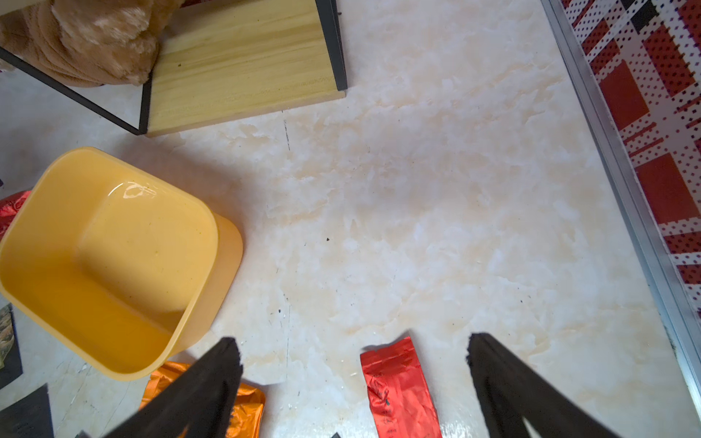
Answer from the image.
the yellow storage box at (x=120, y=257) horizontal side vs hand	left
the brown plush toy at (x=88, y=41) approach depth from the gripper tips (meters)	0.275
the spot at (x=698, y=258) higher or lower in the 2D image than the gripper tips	higher
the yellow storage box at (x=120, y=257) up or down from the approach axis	down
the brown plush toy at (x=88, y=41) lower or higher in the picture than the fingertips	higher
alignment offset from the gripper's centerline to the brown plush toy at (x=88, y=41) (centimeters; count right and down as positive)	[-30.9, -13.1]
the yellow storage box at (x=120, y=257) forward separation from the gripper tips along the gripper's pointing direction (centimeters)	19.5
